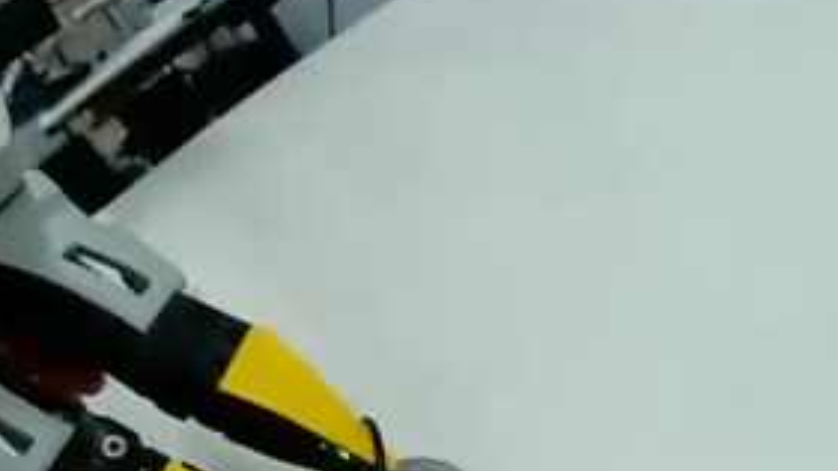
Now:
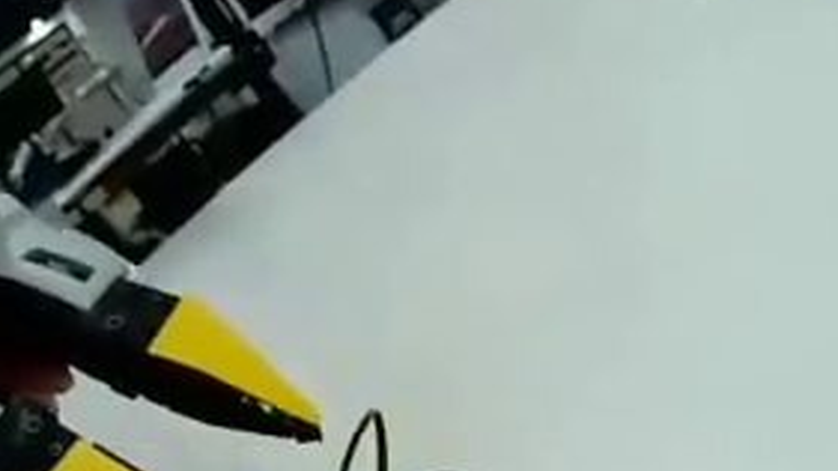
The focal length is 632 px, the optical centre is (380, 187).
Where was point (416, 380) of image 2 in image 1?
[399, 351]
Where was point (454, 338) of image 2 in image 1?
[444, 311]
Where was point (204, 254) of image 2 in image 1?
[193, 192]
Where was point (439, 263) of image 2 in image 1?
[433, 229]
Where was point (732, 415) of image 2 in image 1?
[731, 433]
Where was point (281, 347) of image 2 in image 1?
[260, 298]
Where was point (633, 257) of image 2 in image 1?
[640, 249]
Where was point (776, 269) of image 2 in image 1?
[789, 283]
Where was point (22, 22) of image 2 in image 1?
out of view
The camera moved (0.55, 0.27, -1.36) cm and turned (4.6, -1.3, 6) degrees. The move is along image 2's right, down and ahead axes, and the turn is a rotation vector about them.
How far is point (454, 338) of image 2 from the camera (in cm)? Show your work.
Match in image 1: (444, 311)
Lens distortion: small
With the camera's turn undone = (444, 311) rotated by (-4.6, 1.3, -6) degrees = (475, 357)
Shift in x = 475 − 454 = 21 px
Pixels from centre = 475 − 380 = 95 px
Depth = (focal length × move right − pixels from centre × move ahead) / shift = (632 × 0.55 − 95 × (-1.36)) / 21 = (347.6 − (-129.2)) / 21 = 476.8 / 21 = 22.7 cm
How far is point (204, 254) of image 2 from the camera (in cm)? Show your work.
Match in image 1: (193, 192)
Lens distortion: small
With the camera's turn undone = (193, 192) rotated by (-4.6, 1.3, -6) degrees = (212, 261)
Shift in x = 212 − 204 = 8 px, too small to triangulate
Depth ≈ 50.5 cm
